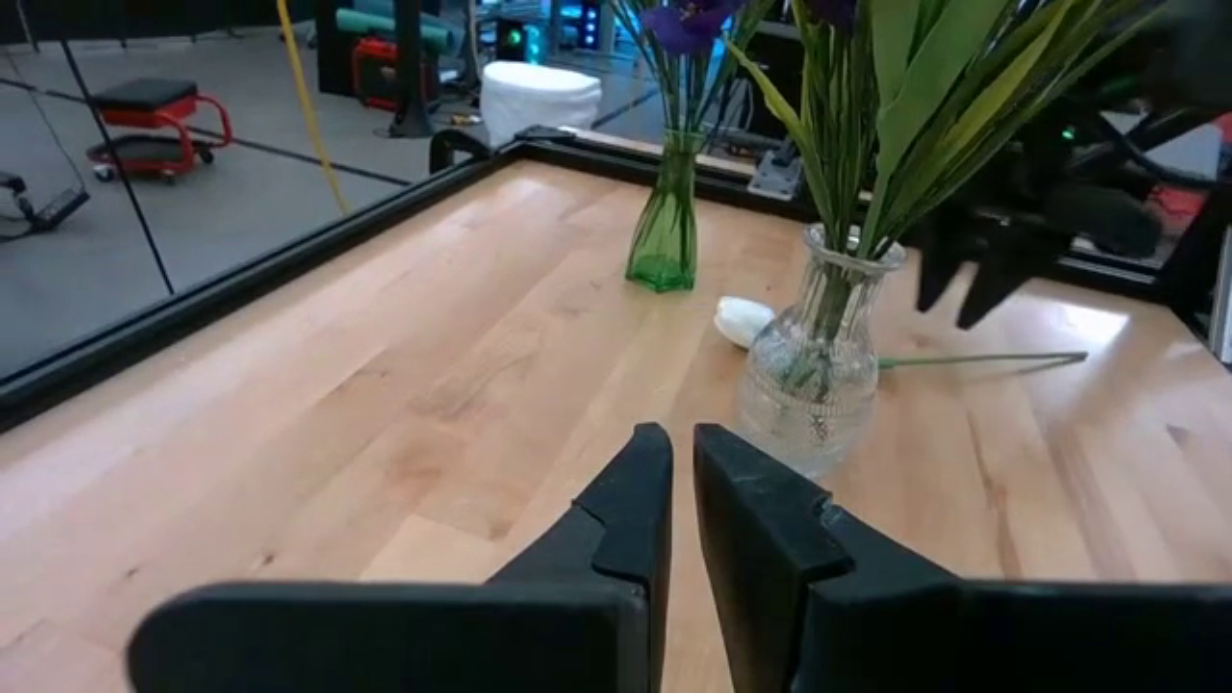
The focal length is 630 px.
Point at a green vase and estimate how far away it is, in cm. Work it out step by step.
Pixel: (661, 268)
Edge pixels: (660, 291), (669, 132)
Size in pixels = sqrt((669 - 660)**2 + (291 - 132)**2) = 159 px
Actual size ~ 12.7 cm
Depth = focal length * actual size / size in pixels = 630 * 12.7 / 159 = 50.3 cm
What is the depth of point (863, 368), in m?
0.33
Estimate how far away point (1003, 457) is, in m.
0.39
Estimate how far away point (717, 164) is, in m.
0.81
